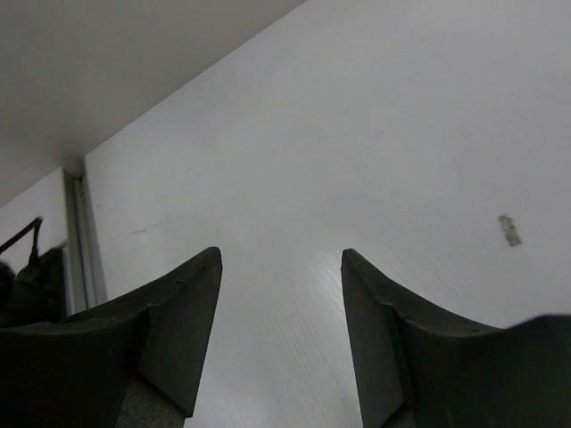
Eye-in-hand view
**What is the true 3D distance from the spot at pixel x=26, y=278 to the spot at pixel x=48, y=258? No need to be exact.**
From the spot at pixel x=26, y=278 to the spot at pixel x=48, y=258 it is 73 mm.

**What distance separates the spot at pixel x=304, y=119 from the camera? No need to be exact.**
The spot at pixel x=304, y=119 is at a depth of 464 mm.

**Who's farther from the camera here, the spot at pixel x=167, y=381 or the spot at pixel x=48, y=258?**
Comparing the spot at pixel x=48, y=258 and the spot at pixel x=167, y=381, the more distant object is the spot at pixel x=48, y=258.

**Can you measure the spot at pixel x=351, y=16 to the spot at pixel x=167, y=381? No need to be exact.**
A straight line from the spot at pixel x=351, y=16 to the spot at pixel x=167, y=381 would be 599 mm long.

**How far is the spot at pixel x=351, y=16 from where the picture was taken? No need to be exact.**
The distance between the lens and the spot at pixel x=351, y=16 is 554 mm.

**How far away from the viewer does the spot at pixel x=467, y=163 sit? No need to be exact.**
Seen from the camera, the spot at pixel x=467, y=163 lies at a depth of 344 mm.

